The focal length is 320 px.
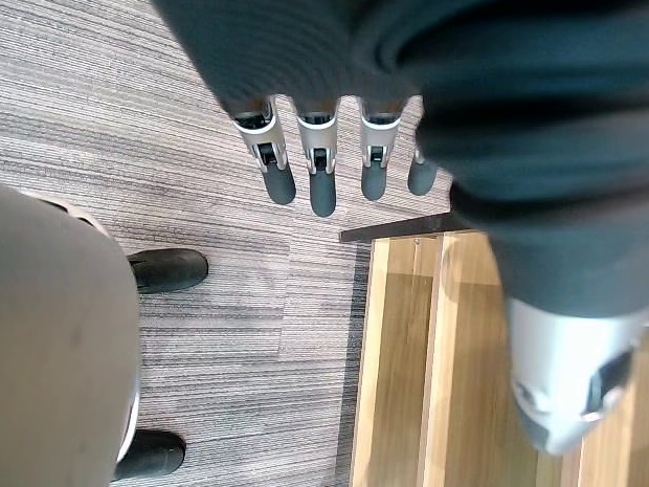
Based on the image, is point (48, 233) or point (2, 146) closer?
point (48, 233)

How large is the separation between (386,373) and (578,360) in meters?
0.518

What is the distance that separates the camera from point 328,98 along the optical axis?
0.088m

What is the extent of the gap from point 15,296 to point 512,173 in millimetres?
160

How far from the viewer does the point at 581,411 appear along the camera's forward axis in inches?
2.68

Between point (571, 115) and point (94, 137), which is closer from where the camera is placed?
point (571, 115)

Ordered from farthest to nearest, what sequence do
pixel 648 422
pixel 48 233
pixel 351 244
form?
1. pixel 351 244
2. pixel 648 422
3. pixel 48 233

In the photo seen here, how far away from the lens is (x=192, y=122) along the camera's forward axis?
0.523 meters

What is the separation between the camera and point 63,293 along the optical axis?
14.0 cm

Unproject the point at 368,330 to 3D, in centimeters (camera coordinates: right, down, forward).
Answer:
(7.7, 15.0, 53.6)

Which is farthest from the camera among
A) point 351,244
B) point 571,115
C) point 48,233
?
point 351,244

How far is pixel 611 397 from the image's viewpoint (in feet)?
0.209

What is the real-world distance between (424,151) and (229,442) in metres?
0.619

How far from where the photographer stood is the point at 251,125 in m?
0.119

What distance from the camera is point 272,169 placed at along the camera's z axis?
0.154 metres

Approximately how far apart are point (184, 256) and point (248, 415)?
0.297 metres

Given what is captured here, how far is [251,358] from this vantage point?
0.550m

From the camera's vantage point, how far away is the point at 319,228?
23.74 inches

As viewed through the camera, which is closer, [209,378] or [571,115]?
[571,115]

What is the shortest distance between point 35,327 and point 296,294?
18.45 inches

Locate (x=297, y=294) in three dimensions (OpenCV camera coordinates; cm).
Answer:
(-4.9, 9.5, 58.4)

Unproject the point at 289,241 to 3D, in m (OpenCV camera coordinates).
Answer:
(-0.063, -0.004, 0.579)
